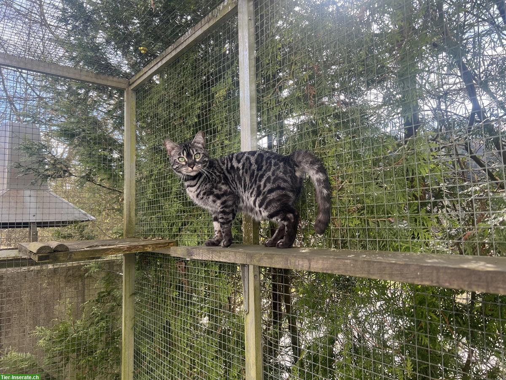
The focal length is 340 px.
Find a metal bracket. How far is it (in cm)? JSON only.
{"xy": [245, 287], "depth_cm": 102.0}
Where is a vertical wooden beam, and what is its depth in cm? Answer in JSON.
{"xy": [129, 165], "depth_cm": 168.8}
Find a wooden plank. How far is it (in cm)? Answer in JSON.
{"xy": [97, 249], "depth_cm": 119.9}
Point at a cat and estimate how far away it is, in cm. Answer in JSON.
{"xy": [250, 187], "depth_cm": 103.9}
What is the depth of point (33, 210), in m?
1.449
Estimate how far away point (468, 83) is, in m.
0.716
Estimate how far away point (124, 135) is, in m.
1.694
